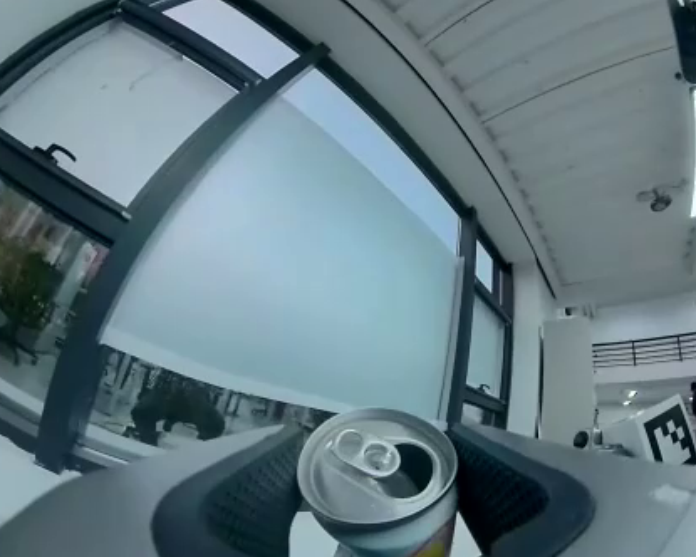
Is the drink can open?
Yes, the drink can is open.

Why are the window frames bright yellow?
The window frames aren't yellow; they are dark grey.

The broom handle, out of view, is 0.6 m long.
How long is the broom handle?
The broom handle is 0.6 m long.

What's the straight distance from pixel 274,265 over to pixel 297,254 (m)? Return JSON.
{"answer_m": 0.11}

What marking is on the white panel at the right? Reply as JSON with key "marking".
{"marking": "black and white square marker"}

